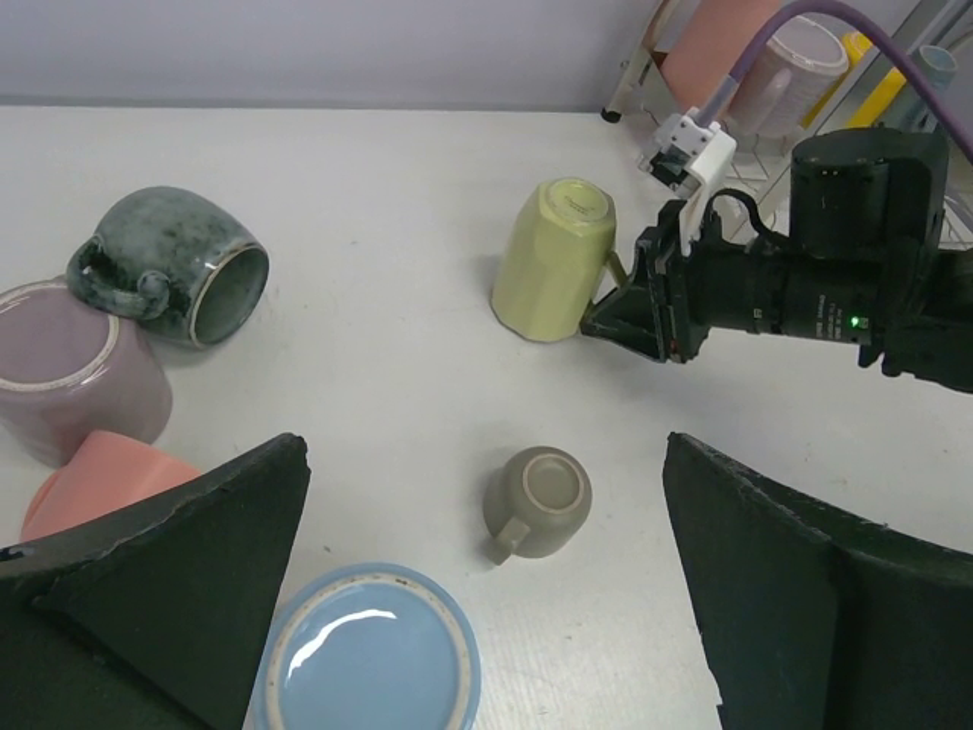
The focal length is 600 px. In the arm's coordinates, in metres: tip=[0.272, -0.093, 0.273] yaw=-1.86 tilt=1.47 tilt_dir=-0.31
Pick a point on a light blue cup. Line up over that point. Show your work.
Light blue cup: at (370, 650)
Going straight down, the gripper lands at: (409, 599)
Gap right in the picture ≈ -0.016 m
Gap up in the picture ≈ -0.023 m
Picture right, in the arm's axes = (cos(yaw), sin(yaw)) = (cos(-1.86), sin(-1.86)) = (-0.285, -0.958)
Picture up, in the arm's axes = (-sin(yaw), cos(yaw)) = (0.958, -0.285)
Move = gap right × picture right + gap up × picture up = -0.016 × (-0.285, -0.958) + (-0.023) × (0.958, -0.285) = (-0.017, 0.022) m
Goal = tip + move = (0.272, -0.093) + (-0.017, 0.022) = (0.255, -0.071) m
Length of the move = √((-0.017)² + 0.022²) = 0.028 m
Lined up before the move (within 0.02 m)? 0.028 ≥ 0.02, so no
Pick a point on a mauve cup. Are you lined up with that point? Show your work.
Mauve cup: at (82, 373)
Going straight down, the gripper lands at: (409, 599)
Gap right in the picture ≈ -0.180 m
Gap up in the picture ≈ 0.101 m
Picture right, in the arm's axes = (cos(yaw), sin(yaw)) = (cos(-1.86), sin(-1.86)) = (-0.285, -0.958)
Picture up, in the arm's axes = (-sin(yaw), cos(yaw)) = (0.958, -0.285)
Move = gap right × picture right + gap up × picture up = -0.180 × (-0.285, -0.958) + 0.101 × (0.958, -0.285) = (0.148, 0.144) m
Goal = tip + move = (0.272, -0.093) + (0.148, 0.144) = (0.420, 0.051) m
Length of the move = √(0.148² + 0.144²) = 0.206 m
Lined up (within 0.02 m)? 0.206 ≥ 0.02, so no
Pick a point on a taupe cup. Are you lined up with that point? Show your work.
Taupe cup: at (538, 501)
Going straight down, the gripper lands at: (409, 599)
Gap right in the picture ≈ 0.076 m
Gap up in the picture ≈ 0.070 m
Picture right, in the arm's axes = (cos(yaw), sin(yaw)) = (cos(-1.86), sin(-1.86)) = (-0.285, -0.958)
Picture up, in the arm's axes = (-sin(yaw), cos(yaw)) = (0.958, -0.285)
Move = gap right × picture right + gap up × picture up = 0.076 × (-0.285, -0.958) + 0.070 × (0.958, -0.285) = (0.045, -0.093) m
Goal = tip + move = (0.272, -0.093) + (0.045, -0.093) = (0.317, -0.186) m
Length of the move = √(0.045² + (-0.093)²) = 0.103 m
Lined up (within 0.02 m)? 0.103 ≥ 0.02, so no
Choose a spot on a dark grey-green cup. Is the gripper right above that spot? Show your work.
Dark grey-green cup: at (171, 262)
Going straight down, the gripper lands at: (409, 599)
Gap right in the picture ≈ -0.159 m
Gap up in the picture ≈ 0.179 m
Picture right, in the arm's axes = (cos(yaw), sin(yaw)) = (cos(-1.86), sin(-1.86)) = (-0.285, -0.958)
Picture up, in the arm's axes = (-sin(yaw), cos(yaw)) = (0.958, -0.285)
Move = gap right × picture right + gap up × picture up = -0.159 × (-0.285, -0.958) + 0.179 × (0.958, -0.285) = (0.217, 0.101) m
Goal = tip + move = (0.272, -0.093) + (0.217, 0.101) = (0.489, 0.008) m
Length of the move = √(0.217² + 0.101²) = 0.239 m
Lined up (within 0.02 m)? 0.239 ≥ 0.02, so no
